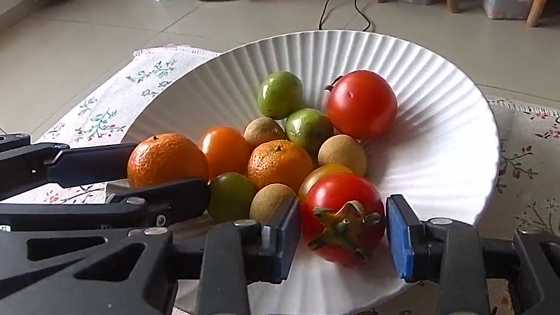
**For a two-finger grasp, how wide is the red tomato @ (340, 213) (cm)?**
3.3

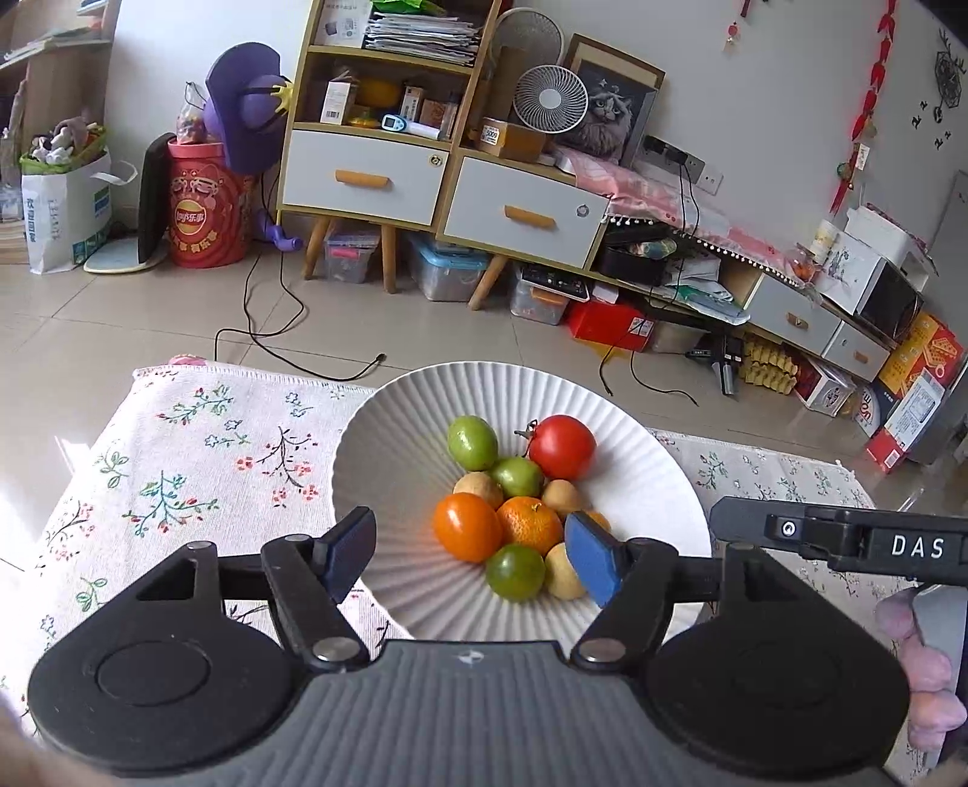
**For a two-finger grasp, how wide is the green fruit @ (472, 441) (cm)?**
2.7

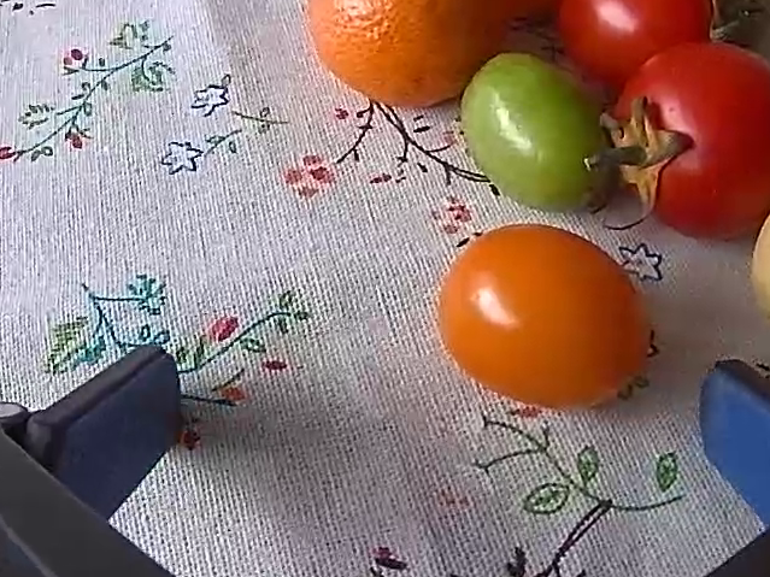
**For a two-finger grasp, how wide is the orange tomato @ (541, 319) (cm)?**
3.4

